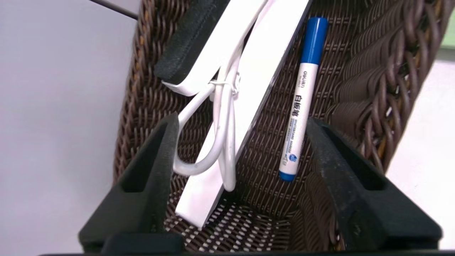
Operator: Estimate the blue-capped white marker's real width, not how big it looks in the image.
Robot: ~16 millimetres.
Operator: From end to end, how long is the blue-capped white marker?
Robot: ~154 millimetres.
Operator: Quick one: depth of the blue-capped white marker?
Robot: ~217 millimetres.
Operator: What's the 3D distance the basket at (373, 70) to the white power strip at (263, 70)?
Robot: ~73 millimetres.
Operator: which is nearer, the basket or the black-topped eraser
Robot: The basket.
Operator: How far away from the viewer does the white power strip sit?
Robot: ~176 millimetres.
